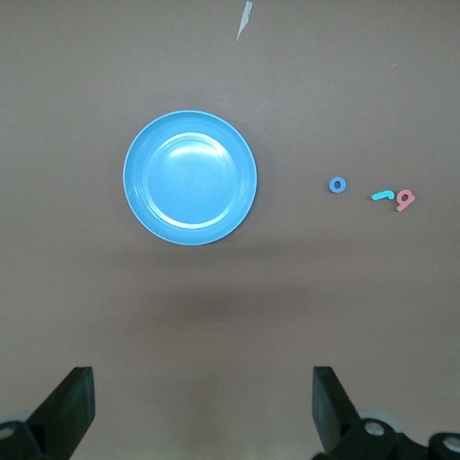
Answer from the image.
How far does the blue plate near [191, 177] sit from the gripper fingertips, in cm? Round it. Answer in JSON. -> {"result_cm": 43}
